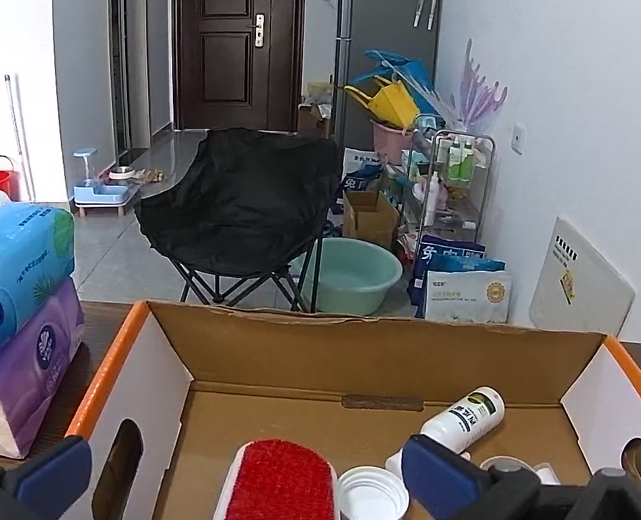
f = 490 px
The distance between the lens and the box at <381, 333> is 11.9 in.
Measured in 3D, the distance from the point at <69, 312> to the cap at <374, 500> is 9.7 in.
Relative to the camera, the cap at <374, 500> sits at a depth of 9.2 in.
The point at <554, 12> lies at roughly 49.8 in from the camera.
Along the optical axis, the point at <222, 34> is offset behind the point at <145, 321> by 146.5 in.
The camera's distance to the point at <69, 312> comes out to 12.6 in.
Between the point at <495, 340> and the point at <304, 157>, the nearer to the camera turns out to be the point at <495, 340>.
